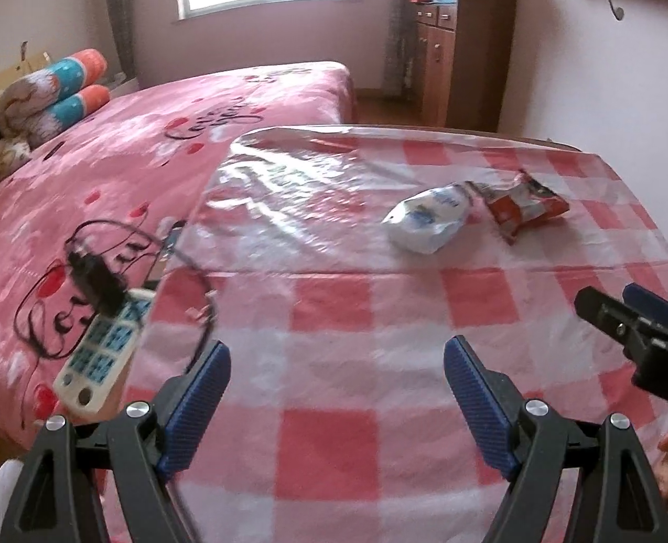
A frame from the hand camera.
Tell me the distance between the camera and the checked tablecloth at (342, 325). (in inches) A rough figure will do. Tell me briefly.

Maybe 9 in.

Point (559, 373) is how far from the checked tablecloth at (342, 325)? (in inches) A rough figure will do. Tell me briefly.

About 6 in, straight-line.

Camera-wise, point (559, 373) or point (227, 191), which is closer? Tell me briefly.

Pretty sure it's point (559, 373).

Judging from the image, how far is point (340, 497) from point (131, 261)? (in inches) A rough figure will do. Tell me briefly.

I'd say 17 in.

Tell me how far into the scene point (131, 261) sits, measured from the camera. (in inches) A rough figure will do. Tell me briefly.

Approximately 16 in.

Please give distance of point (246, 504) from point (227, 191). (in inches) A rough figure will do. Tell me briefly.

Around 12 in.

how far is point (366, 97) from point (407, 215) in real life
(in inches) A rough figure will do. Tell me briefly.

Approximately 96 in.

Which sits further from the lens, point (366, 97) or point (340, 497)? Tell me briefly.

Point (366, 97) is more distant.

